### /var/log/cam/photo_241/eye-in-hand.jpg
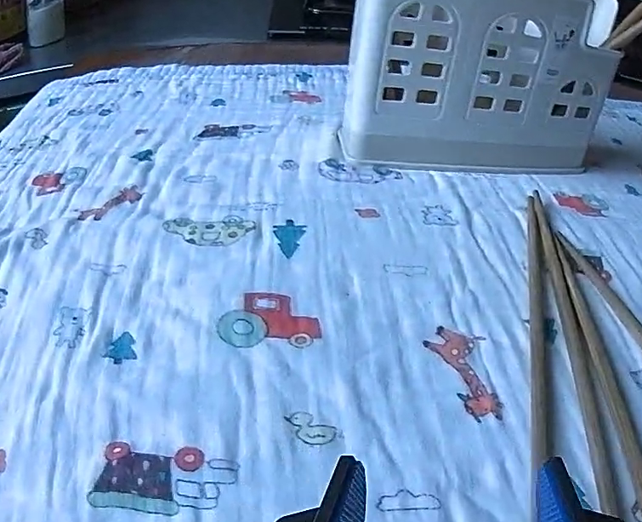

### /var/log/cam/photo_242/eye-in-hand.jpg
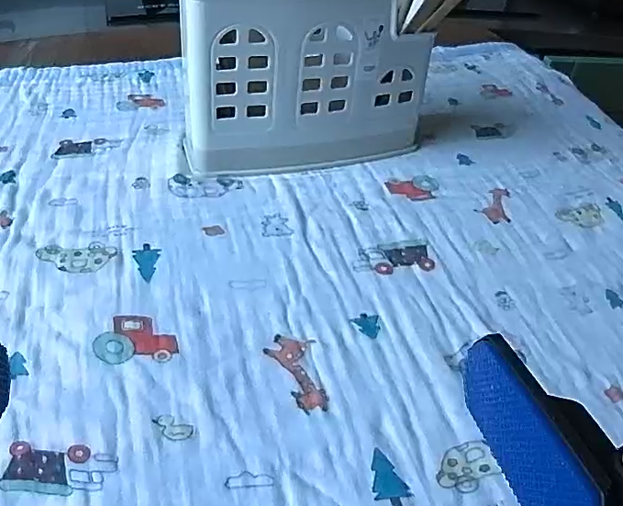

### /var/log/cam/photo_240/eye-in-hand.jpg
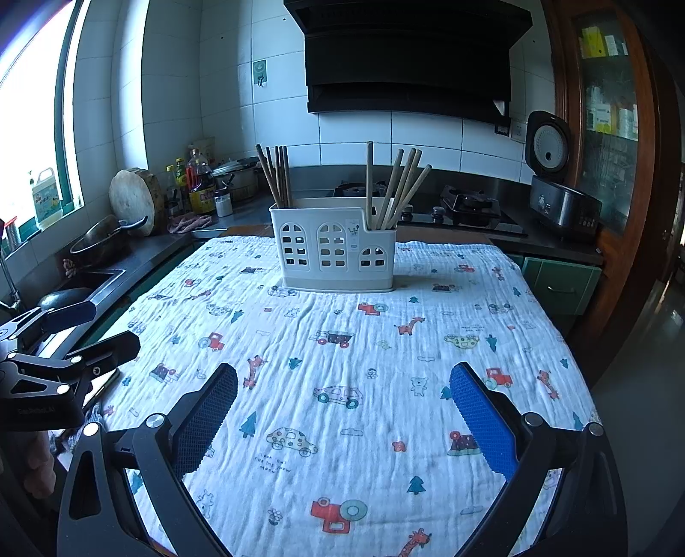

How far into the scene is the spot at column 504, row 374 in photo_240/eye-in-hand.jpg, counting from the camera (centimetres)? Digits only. 26.8
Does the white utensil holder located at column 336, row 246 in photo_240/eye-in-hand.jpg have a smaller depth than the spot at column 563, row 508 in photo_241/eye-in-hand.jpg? no
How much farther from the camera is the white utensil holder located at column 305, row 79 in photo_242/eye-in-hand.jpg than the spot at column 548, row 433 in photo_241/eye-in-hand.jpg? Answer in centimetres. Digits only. 19.9
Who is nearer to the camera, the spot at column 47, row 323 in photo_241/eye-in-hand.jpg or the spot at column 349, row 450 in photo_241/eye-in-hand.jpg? spot at column 349, row 450 in photo_241/eye-in-hand.jpg
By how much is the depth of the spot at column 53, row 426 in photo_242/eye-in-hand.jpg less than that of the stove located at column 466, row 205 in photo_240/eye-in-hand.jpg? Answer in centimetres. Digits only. 60.3
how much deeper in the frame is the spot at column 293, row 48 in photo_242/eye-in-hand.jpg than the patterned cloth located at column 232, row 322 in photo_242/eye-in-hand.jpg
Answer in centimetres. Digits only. 5.2
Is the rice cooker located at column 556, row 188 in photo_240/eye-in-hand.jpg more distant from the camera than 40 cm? yes
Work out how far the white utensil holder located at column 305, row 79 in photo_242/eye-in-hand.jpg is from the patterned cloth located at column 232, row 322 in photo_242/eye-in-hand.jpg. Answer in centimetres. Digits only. 18.1
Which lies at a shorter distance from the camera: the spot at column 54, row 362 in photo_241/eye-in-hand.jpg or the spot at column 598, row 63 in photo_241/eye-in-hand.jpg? spot at column 54, row 362 in photo_241/eye-in-hand.jpg
